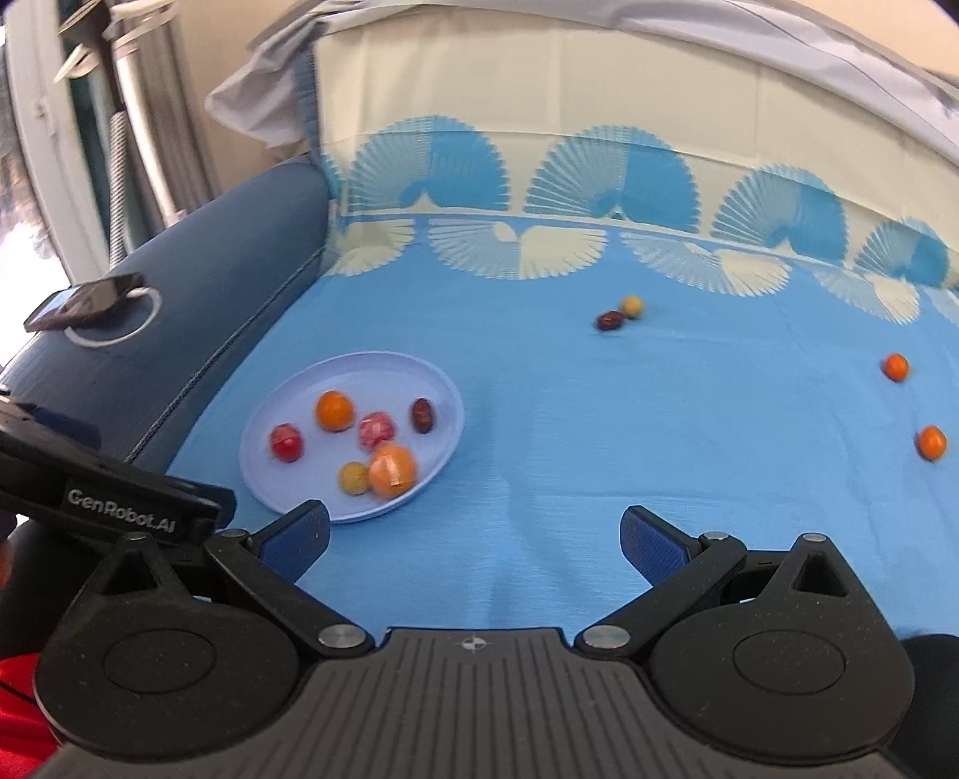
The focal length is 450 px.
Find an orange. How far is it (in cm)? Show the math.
Pixel: (334, 409)
Opposite edges: (334, 390), (334, 431)
Span in pixels = 431 - 390 = 41 px
Actual span ~ 3.7 cm
Depth = focal length * actual span / span in pixels = 450 * 3.7 / 41 = 40.6 cm
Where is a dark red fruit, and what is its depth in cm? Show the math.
Pixel: (285, 439)
Opposite edges: (286, 423), (286, 462)
Span in pixels = 462 - 423 = 39 px
Actual span ~ 3.4 cm
Depth = focal length * actual span / span in pixels = 450 * 3.4 / 39 = 39.2 cm
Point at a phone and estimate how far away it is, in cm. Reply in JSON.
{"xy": [111, 290], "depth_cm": 32.6}
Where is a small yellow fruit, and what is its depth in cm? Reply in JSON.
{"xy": [630, 307], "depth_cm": 49.1}
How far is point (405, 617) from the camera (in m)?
0.272
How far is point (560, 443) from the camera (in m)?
0.377
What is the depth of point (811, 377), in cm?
39.9
